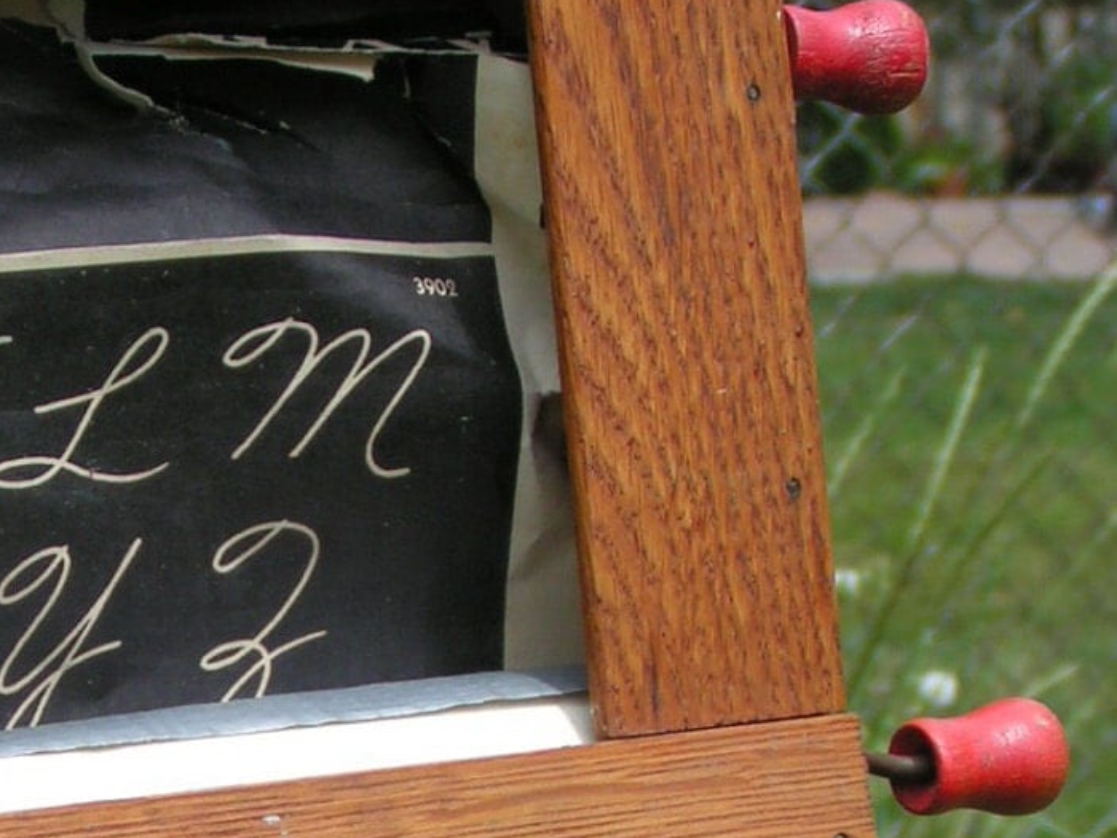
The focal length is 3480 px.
- If I'm looking through this camera, how far away is the spot at (744, 99) in cm? Format: JSON
- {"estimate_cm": 61.5}
- What is the direct line distance between the spot at (53, 696) and the wooden dowel peg at (978, 760) in cm? Format: JSON
- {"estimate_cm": 17.6}
- Where along the depth axis is the spot at (184, 663), counting from the camera in cm? Format: JSON
- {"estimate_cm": 64.5}
- Please report the distance between the lens and the wooden dowel peg at (978, 760). [cm] Format: JSON
- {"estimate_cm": 65.9}
